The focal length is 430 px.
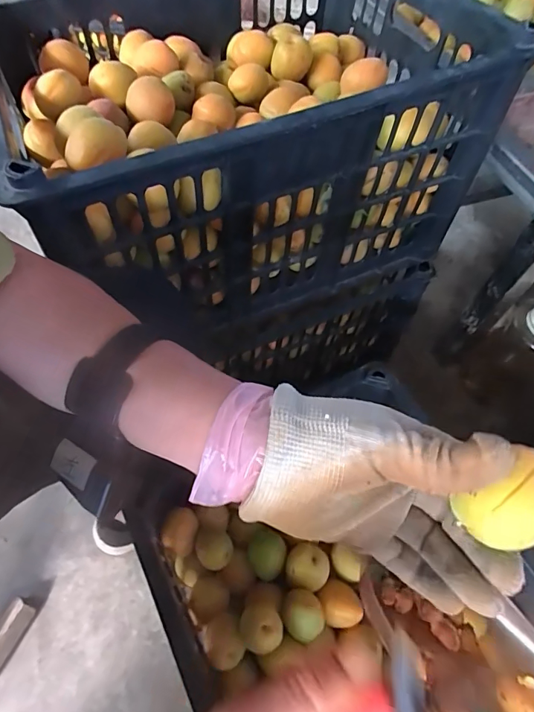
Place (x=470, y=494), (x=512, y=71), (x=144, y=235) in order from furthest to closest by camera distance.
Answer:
1. (x=512, y=71)
2. (x=144, y=235)
3. (x=470, y=494)

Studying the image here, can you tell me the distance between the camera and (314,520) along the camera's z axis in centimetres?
23.0

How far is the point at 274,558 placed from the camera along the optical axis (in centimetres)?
50.1

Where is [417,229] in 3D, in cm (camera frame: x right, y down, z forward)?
(19.3, -16.7, 57.9)

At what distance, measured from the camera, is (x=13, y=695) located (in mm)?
580

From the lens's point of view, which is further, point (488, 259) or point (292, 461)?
point (488, 259)

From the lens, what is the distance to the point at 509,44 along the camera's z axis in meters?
0.407

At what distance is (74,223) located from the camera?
1.072 feet

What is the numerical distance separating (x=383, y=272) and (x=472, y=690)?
470 millimetres

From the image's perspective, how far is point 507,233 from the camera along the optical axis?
1043mm

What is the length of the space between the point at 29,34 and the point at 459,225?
927 mm

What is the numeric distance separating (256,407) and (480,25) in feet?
1.556

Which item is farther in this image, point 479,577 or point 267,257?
point 267,257

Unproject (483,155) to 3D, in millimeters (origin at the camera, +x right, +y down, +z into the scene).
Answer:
(236, -224, 493)

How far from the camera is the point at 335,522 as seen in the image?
23.3cm

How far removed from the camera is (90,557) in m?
0.665

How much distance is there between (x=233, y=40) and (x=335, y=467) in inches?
22.26

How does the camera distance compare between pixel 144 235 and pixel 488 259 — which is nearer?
pixel 144 235

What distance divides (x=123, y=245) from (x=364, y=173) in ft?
0.831

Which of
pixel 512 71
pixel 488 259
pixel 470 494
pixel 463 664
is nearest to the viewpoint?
pixel 470 494

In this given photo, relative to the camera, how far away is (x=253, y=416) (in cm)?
22.5

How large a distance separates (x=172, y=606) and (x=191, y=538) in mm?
91

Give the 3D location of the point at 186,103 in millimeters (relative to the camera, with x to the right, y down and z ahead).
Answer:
(-91, -281, 457)
